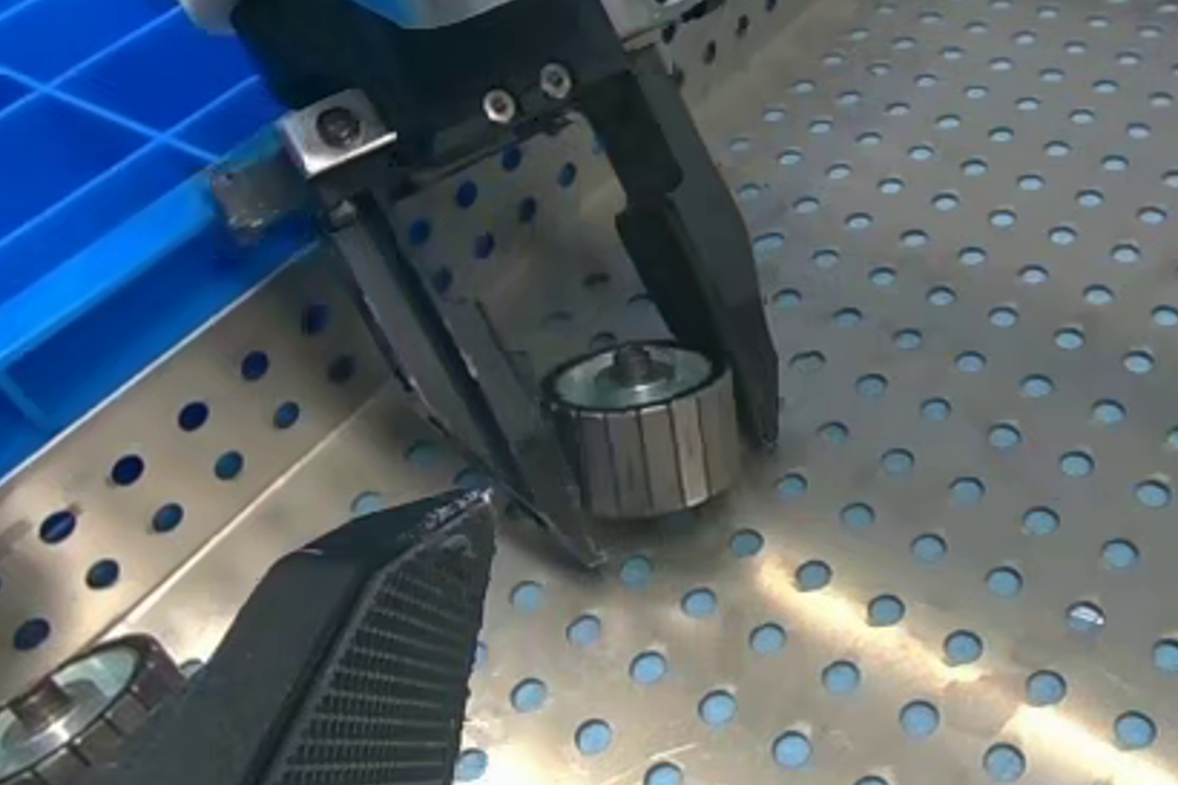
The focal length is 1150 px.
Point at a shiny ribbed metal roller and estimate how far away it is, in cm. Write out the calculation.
Location: (645, 412)
Edge pixels: (624, 346), (678, 510)
Span in the image = sqrt((678 - 624)**2 + (510 - 346)**2) = 173 px
Real span ~ 3.5 cm
Distance = focal length * real span / span in the image = 1150 * 3.5 / 173 = 23.3 cm
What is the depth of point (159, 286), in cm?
22.7
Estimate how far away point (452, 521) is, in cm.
9.2
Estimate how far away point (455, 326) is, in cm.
20.7
